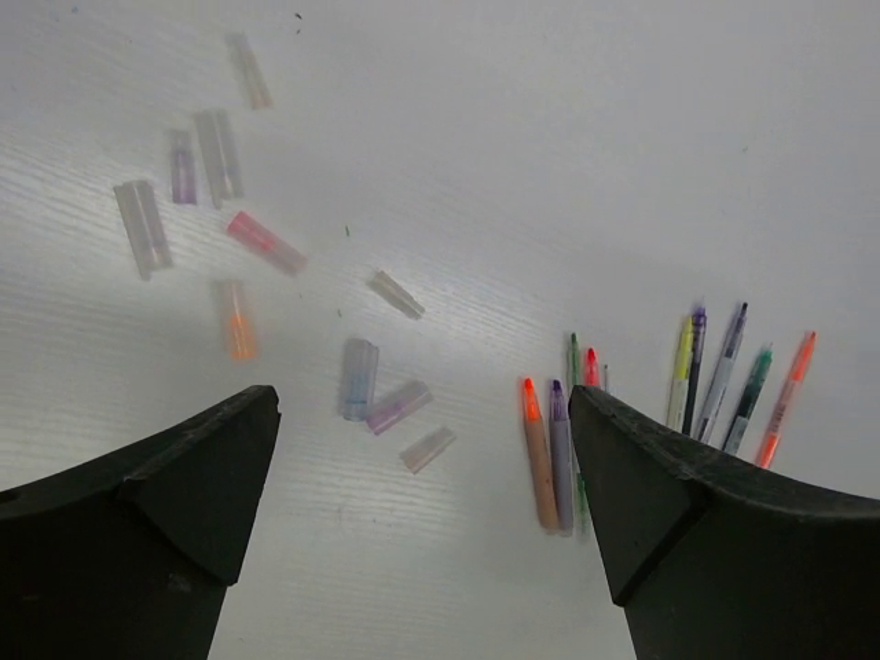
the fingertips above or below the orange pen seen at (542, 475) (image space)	above
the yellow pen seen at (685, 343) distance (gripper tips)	12 inches
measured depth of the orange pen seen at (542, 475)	13 inches
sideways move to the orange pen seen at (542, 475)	3 inches right
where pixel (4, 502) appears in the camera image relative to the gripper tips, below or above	below
